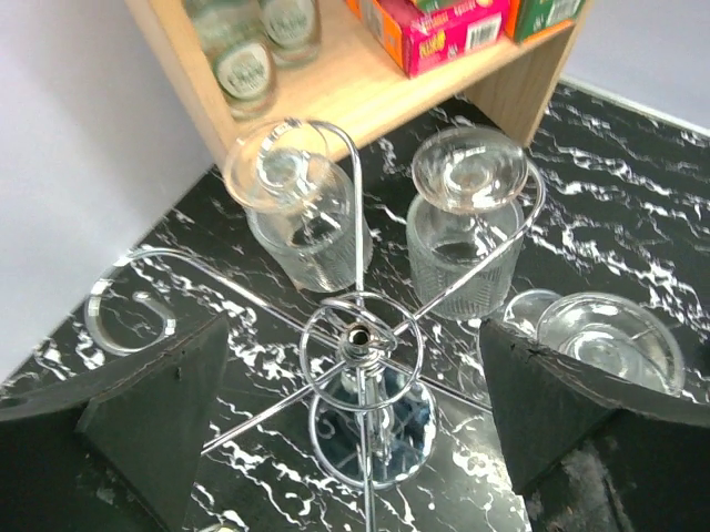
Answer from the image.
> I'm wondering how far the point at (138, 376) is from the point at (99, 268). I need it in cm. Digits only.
57.4
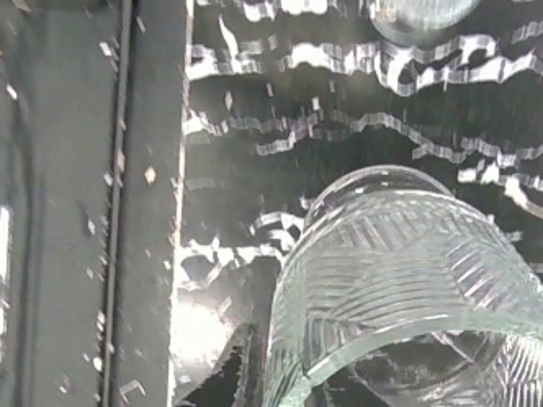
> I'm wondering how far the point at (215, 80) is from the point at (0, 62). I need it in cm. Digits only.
13.0
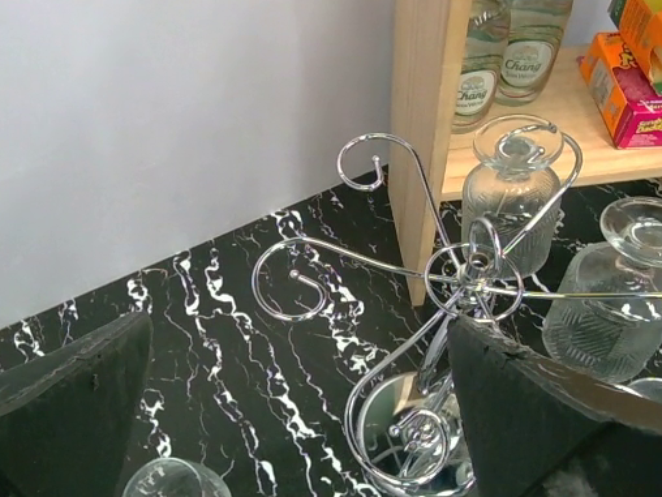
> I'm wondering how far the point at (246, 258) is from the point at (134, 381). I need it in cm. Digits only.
59.7
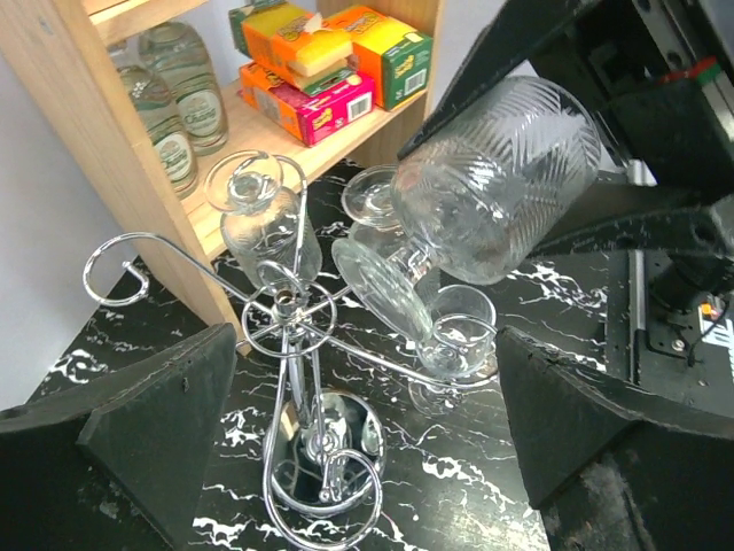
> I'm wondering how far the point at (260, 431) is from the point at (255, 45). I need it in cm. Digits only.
45.6
